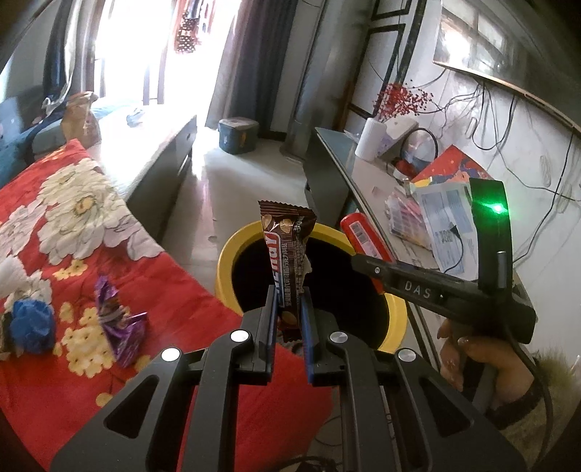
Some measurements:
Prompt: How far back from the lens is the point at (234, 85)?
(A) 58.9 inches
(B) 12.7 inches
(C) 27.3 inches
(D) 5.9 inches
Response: A

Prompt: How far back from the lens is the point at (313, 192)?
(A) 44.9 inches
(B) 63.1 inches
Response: A

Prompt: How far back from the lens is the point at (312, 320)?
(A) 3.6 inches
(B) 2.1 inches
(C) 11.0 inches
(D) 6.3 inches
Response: A

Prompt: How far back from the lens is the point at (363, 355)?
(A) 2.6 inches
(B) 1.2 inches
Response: A

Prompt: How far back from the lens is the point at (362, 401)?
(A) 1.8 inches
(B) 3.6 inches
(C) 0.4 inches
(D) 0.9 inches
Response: A

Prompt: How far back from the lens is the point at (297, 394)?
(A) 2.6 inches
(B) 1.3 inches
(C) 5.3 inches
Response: C

